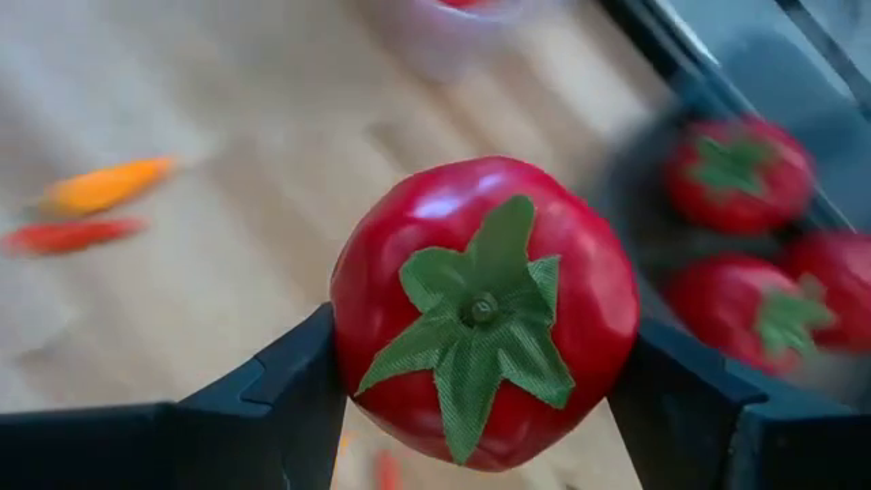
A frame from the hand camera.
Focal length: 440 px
- If the round red green-stemmed tomato at <485, 297> were picked up and set down right beside the small orange pepper at <86, 195>, would it have moved mostly toward the camera or away from the camera?
- away from the camera
- To touch the small red pepper at <46, 238> and then the round red green-stemmed tomato at <485, 297>, should the gripper travel to the left or right?
- right
- If the arm was aimed at the small red pepper at <46, 238> but stopped at the round red green-stemmed tomato at <485, 297>, on which side of its target did it miss, right or left?
- right
- Is there more horizontal room between the small orange pepper at <86, 195> and the right edge of the photo than between it and the left edge?
- yes
- Would the camera flash's light be weaker by the time it reached the small orange pepper at <86, 195> than at the round red green-stemmed tomato at <485, 297>?
- yes
